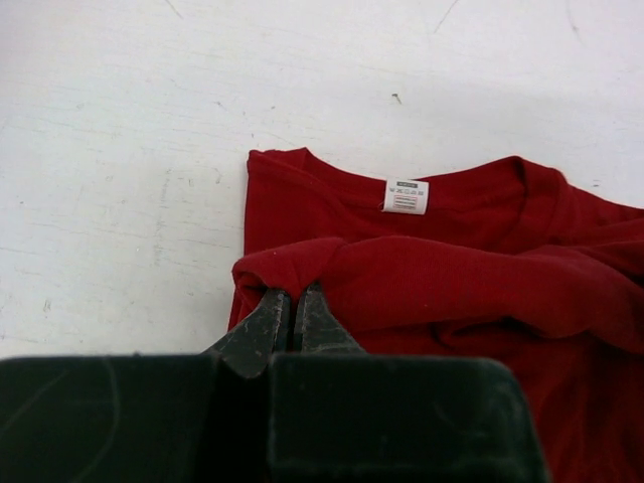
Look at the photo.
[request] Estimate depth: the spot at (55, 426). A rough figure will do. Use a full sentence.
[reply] Seen from the camera, the spot at (55, 426) lies at a depth of 31 millimeters.
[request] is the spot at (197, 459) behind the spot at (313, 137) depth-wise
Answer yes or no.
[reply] No.
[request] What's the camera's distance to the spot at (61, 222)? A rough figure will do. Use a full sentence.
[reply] Along the camera's viewing axis, the spot at (61, 222) is 236 millimeters out.
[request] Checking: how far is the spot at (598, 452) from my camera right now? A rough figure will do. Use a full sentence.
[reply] The distance between the lens and the spot at (598, 452) is 201 millimeters.
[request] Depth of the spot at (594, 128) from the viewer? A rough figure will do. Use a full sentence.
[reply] Relative to the camera, the spot at (594, 128) sits at a depth of 287 millimeters.
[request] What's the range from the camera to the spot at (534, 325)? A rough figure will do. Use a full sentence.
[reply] The range from the camera to the spot at (534, 325) is 180 millimeters.
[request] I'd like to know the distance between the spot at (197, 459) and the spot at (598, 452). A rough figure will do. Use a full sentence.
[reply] The distance of the spot at (197, 459) from the spot at (598, 452) is about 243 millimeters.
